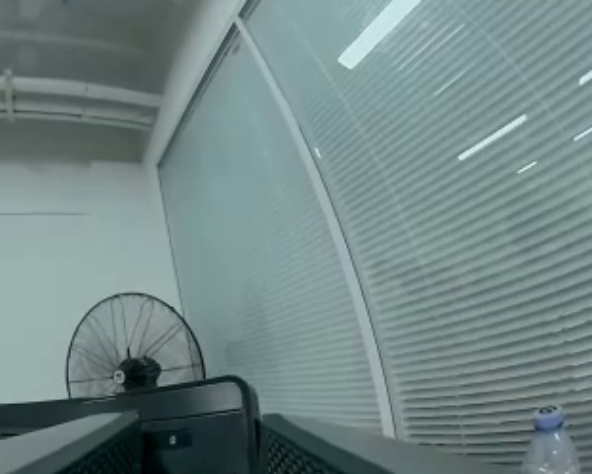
Of the two, the spot at pixel (101, 59) and the spot at pixel (415, 362), the one nearest the camera is the spot at pixel (415, 362).
From the camera, the spot at pixel (65, 204) is more distant than the spot at pixel (250, 263) by 31.9 centimeters.
Looking through the camera, the spot at pixel (453, 117) is about 60.4 centimeters away.
From the viewpoint of this photo, the spot at pixel (324, 195) is 85.0 centimeters away.
The spot at pixel (155, 282) appears at a camera distance of 153.9 centimeters.
